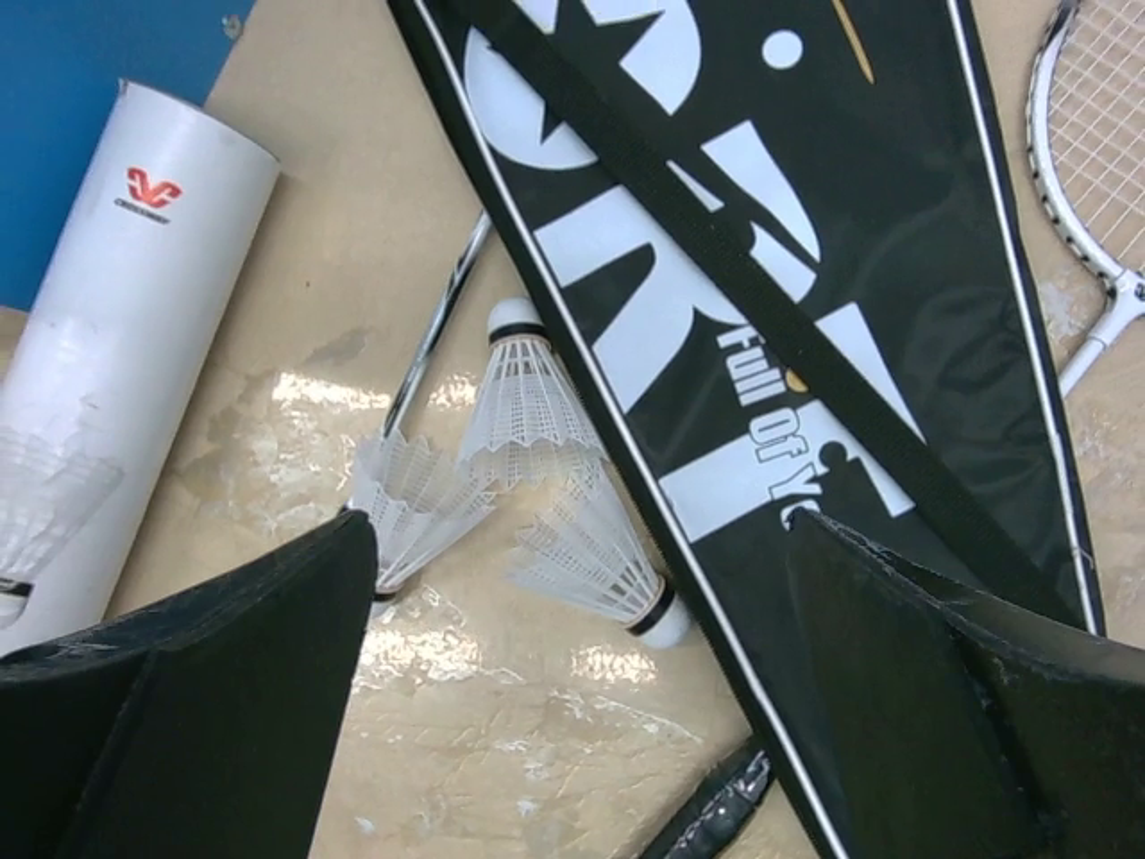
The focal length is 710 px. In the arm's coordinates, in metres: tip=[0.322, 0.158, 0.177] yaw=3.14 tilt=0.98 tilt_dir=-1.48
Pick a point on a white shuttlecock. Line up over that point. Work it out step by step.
White shuttlecock: pixel (582, 555)
Going straight down, the gripper lands at: (629, 517)
Offset right in the picture ≈ -0.017 m
Offset up in the picture ≈ -0.015 m
Picture right, in the arm's axes = (cos(yaw), sin(yaw)) = (cos(3.14), sin(3.14)) = (-1.000, 0.002)
Picture up, in the arm's axes = (-sin(yaw), cos(yaw)) = (-0.002, -1.000)
Move = offset right × picture right + offset up × picture up = -0.017 × (-1.000, 0.002) + (-0.015) × (-0.002, -1.000) = (0.017, 0.015) m
Target = tip + move = (0.322, 0.158) + (0.017, 0.015) = (0.339, 0.173) m
Distance to move = √(0.017² + 0.015²) = 0.023 m
Lined up already (within 0.02 m)? 0.023 ≥ 0.02, so no
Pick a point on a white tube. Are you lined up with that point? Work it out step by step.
White tube: pixel (169, 206)
Going straight down, the gripper lands at: (629, 517)
Offset right in the picture ≈ -0.181 m
Offset up in the picture ≈ 0.124 m
Picture right, in the arm's axes = (cos(yaw), sin(yaw)) = (cos(3.14), sin(3.14)) = (-1.000, 0.002)
Picture up, in the arm's axes = (-sin(yaw), cos(yaw)) = (-0.002, -1.000)
Move = offset right × picture right + offset up × picture up = -0.181 × (-1.000, 0.002) + 0.124 × (-0.002, -1.000) = (0.181, -0.124) m
Target = tip + move = (0.322, 0.158) + (0.181, -0.124) = (0.503, 0.034) m
Distance to move = √(0.181² + (-0.124)²) = 0.219 m
Lined up (within 0.02 m)? 0.219 ≥ 0.02, so no
